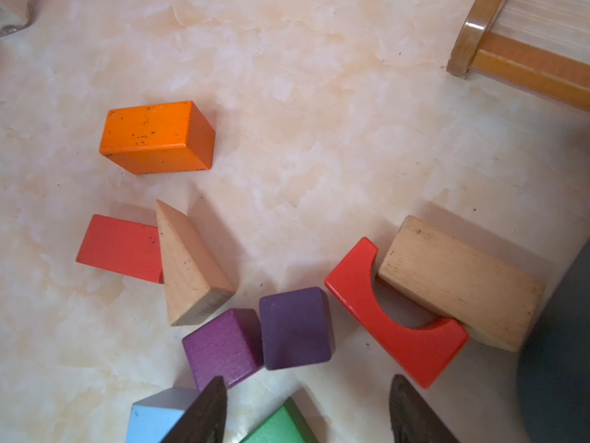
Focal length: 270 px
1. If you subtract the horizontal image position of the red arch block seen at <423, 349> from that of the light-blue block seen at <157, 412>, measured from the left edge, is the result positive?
no
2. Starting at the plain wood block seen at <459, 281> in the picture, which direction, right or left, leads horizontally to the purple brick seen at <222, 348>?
left
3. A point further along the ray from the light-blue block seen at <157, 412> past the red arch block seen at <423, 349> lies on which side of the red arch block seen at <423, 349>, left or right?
right
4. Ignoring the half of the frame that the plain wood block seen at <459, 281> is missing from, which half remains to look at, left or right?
right
